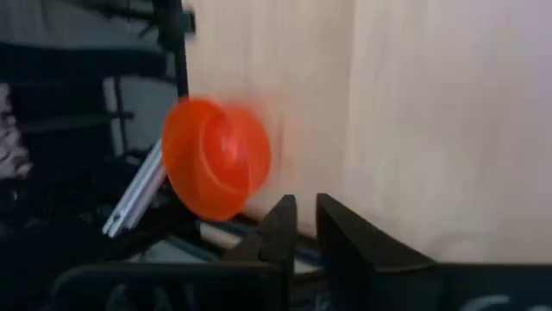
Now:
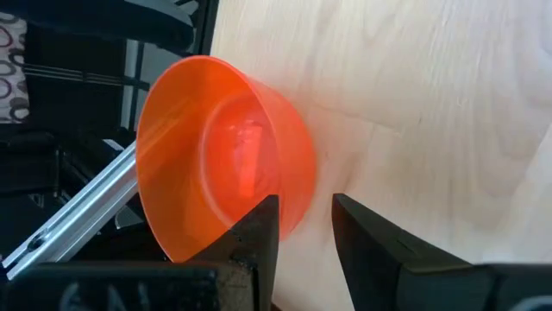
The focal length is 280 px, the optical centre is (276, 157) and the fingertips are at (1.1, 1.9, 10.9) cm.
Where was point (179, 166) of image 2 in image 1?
[187, 156]
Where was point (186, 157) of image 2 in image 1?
[190, 150]
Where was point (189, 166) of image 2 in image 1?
[193, 155]
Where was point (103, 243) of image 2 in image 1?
[153, 213]
